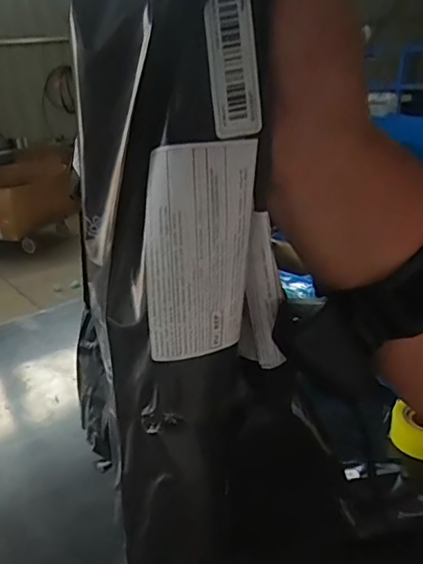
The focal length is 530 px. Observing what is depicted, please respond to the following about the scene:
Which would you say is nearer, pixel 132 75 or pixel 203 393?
pixel 132 75

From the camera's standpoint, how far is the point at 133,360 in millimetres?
273

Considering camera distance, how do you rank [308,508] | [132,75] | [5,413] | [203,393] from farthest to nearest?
[5,413], [308,508], [203,393], [132,75]

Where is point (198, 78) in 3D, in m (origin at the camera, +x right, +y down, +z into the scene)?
(-0.007, -0.085, 0.248)

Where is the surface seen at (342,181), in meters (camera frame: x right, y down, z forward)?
(0.062, -0.046, 0.273)

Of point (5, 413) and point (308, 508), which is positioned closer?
point (308, 508)

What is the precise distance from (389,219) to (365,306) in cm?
4.4

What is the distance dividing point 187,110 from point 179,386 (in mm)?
131

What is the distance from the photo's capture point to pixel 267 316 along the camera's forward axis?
0.999ft

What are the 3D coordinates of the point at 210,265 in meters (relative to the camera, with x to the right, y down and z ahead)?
(-0.001, -0.006, 0.260)

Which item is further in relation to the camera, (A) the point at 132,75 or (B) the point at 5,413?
(B) the point at 5,413

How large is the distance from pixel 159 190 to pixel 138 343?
0.247 ft

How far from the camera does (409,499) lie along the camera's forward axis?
0.70m

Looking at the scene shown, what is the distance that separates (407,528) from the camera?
0.68 m

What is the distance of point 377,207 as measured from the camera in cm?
27.8

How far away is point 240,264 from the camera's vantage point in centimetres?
26.9

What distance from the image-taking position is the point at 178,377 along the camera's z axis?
0.27 m

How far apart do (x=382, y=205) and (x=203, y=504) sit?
0.19m

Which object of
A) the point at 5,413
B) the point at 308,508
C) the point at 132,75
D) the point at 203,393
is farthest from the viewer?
the point at 5,413

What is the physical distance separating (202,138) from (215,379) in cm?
12.2

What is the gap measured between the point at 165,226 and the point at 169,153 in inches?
1.23

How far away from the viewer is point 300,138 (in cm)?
26.6

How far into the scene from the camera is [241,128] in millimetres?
250
